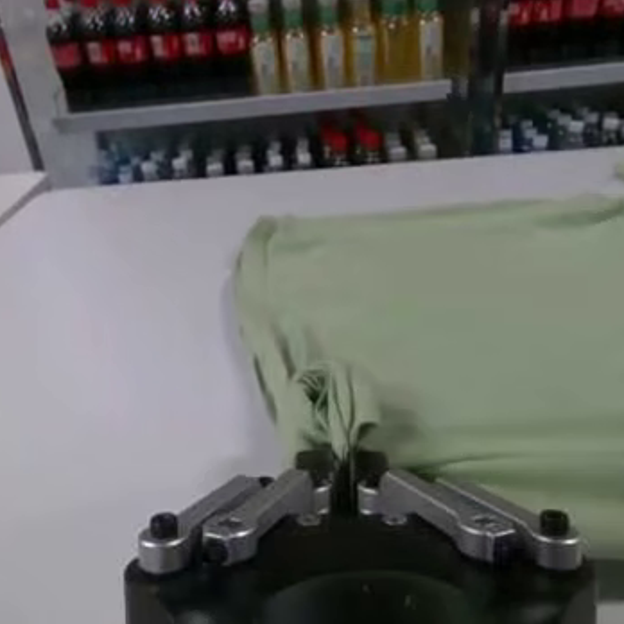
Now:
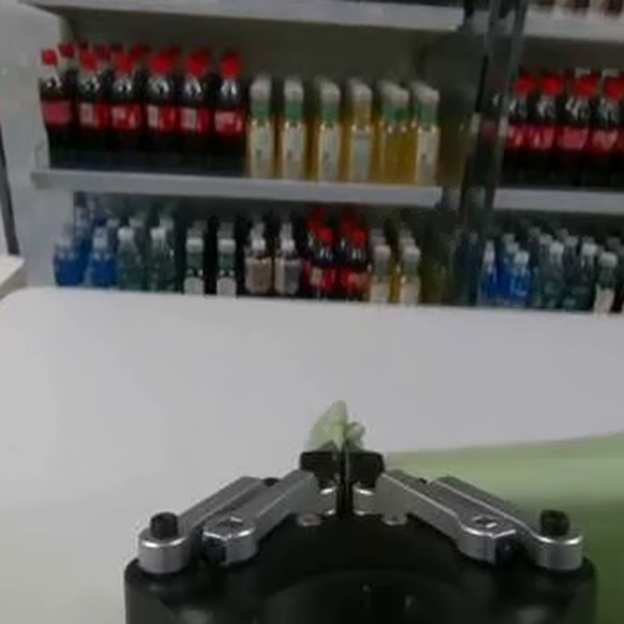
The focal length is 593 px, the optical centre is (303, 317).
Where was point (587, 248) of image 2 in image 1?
[608, 122]
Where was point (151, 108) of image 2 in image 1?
[155, 38]
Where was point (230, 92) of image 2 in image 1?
[228, 10]
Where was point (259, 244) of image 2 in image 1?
[276, 161]
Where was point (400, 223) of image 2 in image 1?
[414, 123]
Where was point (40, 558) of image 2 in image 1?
[74, 352]
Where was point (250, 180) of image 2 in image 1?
[260, 97]
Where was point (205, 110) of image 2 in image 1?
[207, 32]
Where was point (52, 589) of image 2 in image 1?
[85, 368]
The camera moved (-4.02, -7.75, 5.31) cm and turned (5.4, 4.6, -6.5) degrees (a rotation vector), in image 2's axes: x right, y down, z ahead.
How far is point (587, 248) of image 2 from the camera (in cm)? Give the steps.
Same point in image 1: (608, 122)
Lens distortion: small
Corrected for the turn = (608, 122) rotated by (-5.4, -4.6, 6.5) degrees = (560, 219)
Shift in y = 219 - 248 = -29 px
Pixels from centre = 219 - 317 = -98 px
Depth = (focal length · move down - pixels from centre · move ahead) / shift = (593 · (-7.75) - (-98) · 5.31) / (-29) = (-4595.75 - (-520.38)) / (-29) = -4075.37 / (-29) = 140.5 cm
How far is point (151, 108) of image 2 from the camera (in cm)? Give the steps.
Same point in image 1: (155, 38)
Lens distortion: small
Corrected for the turn = (155, 38) rotated by (-5.4, -4.6, 6.5) degrees = (140, 81)
Shift in y = 81 - 108 = -27 px
Pixels from centre = 81 - 317 = -236 px
Depth = (focal length · move down - pixels from centre · move ahead) / shift = (593 · (-7.75) - (-236) · 5.31) / (-27) = (-4595.75 - (-1253.16)) / (-27) = -3342.59 / (-27) = 123.8 cm
